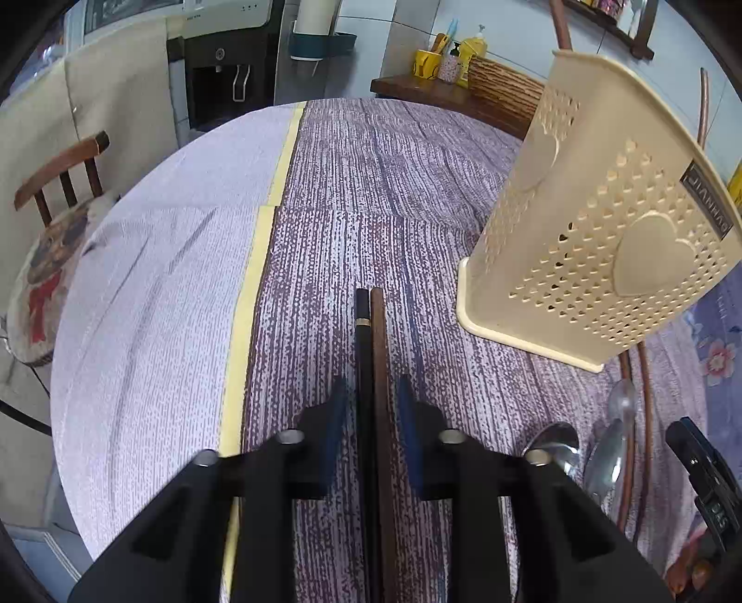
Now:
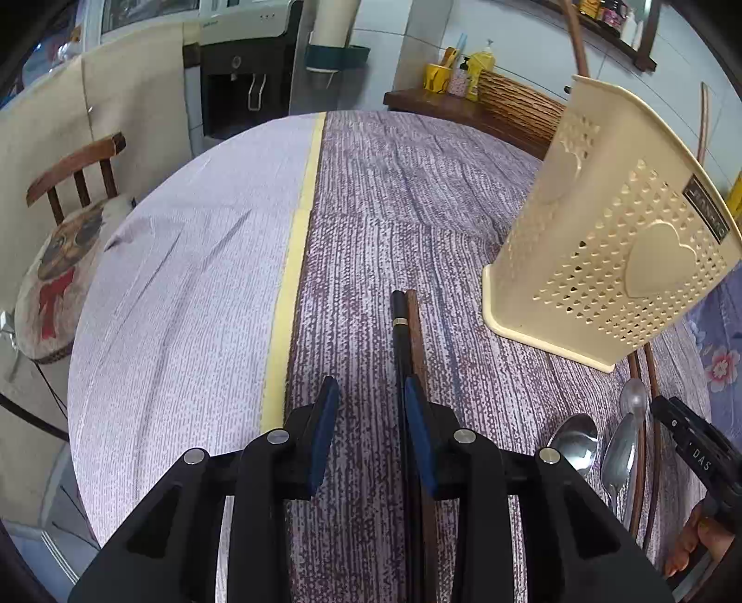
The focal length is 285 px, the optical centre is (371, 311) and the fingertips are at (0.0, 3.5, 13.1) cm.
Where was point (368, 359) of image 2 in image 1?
[327, 363]
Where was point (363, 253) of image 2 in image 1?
[329, 249]
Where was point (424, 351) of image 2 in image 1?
[387, 354]
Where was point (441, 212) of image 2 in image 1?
[417, 202]
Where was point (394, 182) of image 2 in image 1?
[369, 171]
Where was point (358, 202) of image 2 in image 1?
[329, 194]
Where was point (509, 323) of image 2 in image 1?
[485, 321]
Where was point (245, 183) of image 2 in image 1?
[216, 179]
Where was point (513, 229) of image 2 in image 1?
[490, 219]
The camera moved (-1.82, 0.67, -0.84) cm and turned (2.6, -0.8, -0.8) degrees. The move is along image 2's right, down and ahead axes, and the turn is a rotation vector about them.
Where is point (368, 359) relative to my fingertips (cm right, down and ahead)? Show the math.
Match in image 1: (327, 363)
Lens distortion: small
Corrected for the turn = (327, 363) rotated by (-2.6, 0.8, 0.8) degrees = (330, 376)
Parallax in x = 330 − 368 = -38 px
Pixels from centre = 330 − 371 = -41 px
Depth = (focal length × move right − pixels from centre × move ahead) / parallax = (285 × (-1.82) − (-41) × (-0.84)) / (-38) = (-518.7 − 34.44) / (-38) = -553.14 / (-38) = 14.6 cm
Right of the camera = (x − centre x) × depth / focal length = (368 − 371) × 14.6 / 285 = -0.2 cm
Down from the camera = (y − centre y) × depth / focal length = (359 − 311) × 14.6 / 285 = 2.5 cm
From the fingertips = (right, down, depth) − fingertips = (-0.2, 2.5, 14.6) − (0.0, 3.5, 13.1) = (-0.2, -1.0, 1.5) cm
Between the fingers? no
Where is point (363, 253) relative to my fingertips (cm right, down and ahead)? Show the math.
Match in image 1: (329, 249)
Lens distortion: small
Corrected for the turn = (329, 249) rotated by (-2.6, 0.8, 0.8) degrees = (334, 262)
Parallax in x = 334 − 363 = -29 px
Pixels from centre = 334 − 371 = -37 px
Depth = (focal length × move right − pixels from centre × move ahead) / parallax = (285 × (-1.82) − (-37) × (-0.84)) / (-29) = (-518.7 − 31.08) / (-29) = -549.78 / (-29) = 19.0 cm
Right of the camera = (x − centre x) × depth / focal length = (363 − 371) × 19.0 / 285 = -0.5 cm
Down from the camera = (y − centre y) × depth / focal length = (253 − 311) × 19.0 / 285 = -3.9 cm
From the fingertips = (right, down, depth) − fingertips = (-0.5, -3.9, 19.0) − (0.0, 3.5, 13.1) = (-0.5, -7.4, 5.9) cm
Between the fingers? no
